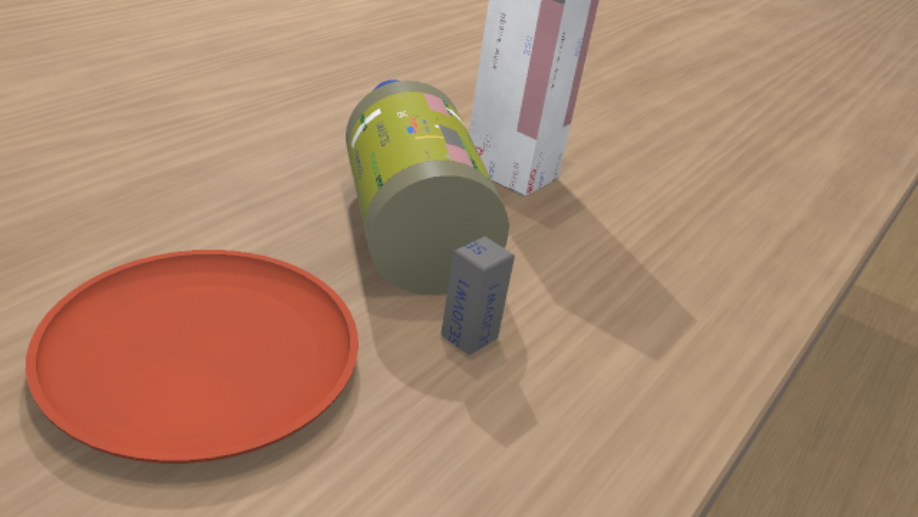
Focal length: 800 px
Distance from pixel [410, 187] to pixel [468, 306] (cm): 6.1
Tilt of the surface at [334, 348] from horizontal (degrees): 24
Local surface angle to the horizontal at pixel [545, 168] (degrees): 90
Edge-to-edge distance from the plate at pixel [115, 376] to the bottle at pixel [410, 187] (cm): 2.3
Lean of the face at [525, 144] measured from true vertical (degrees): 0
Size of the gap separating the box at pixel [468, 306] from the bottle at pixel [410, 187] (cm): 2.1
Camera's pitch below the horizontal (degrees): 34
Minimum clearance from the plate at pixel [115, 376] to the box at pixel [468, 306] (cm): 4.2
